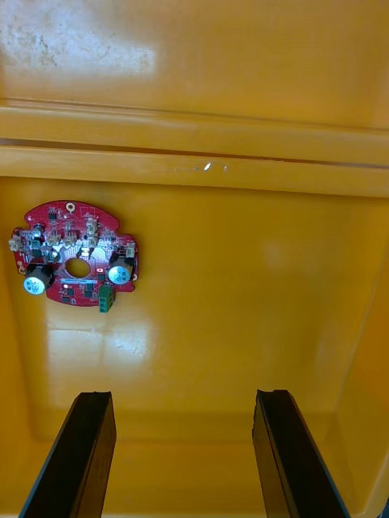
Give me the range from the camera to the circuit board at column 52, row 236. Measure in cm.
Close to 22.5 cm.
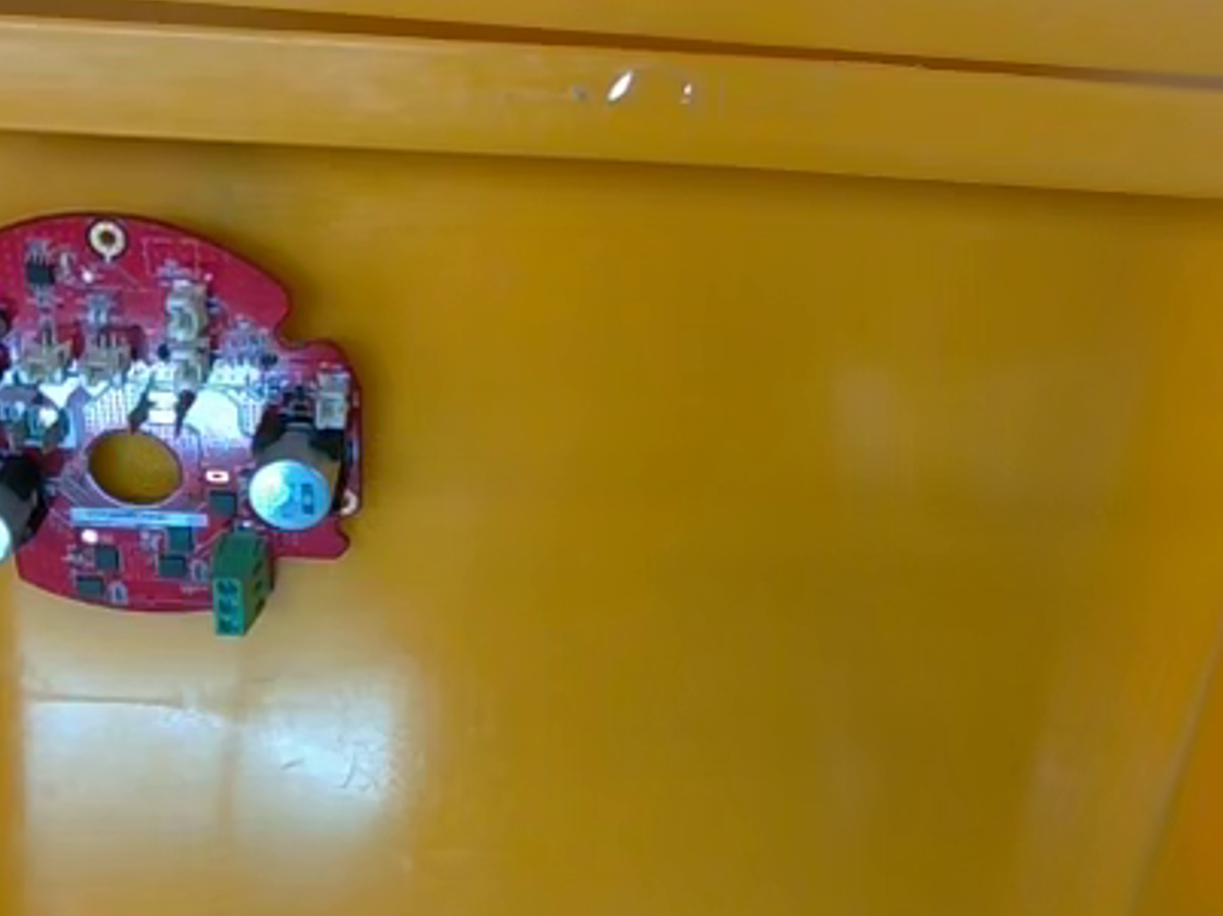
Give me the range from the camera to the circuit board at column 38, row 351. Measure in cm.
Close to 22.5 cm.
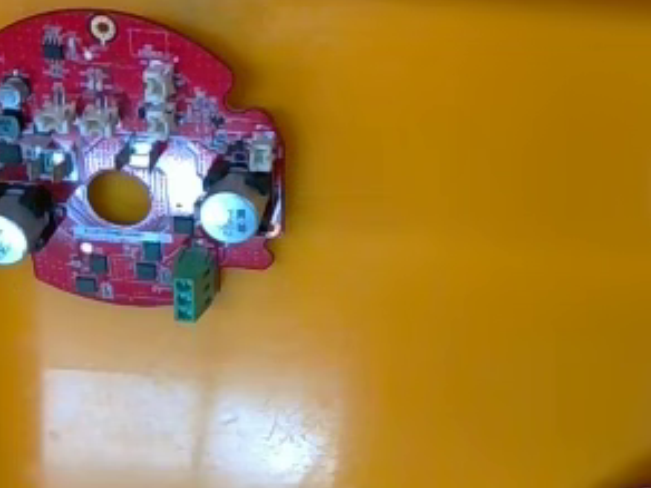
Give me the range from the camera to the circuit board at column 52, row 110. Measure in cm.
Close to 22.9 cm.
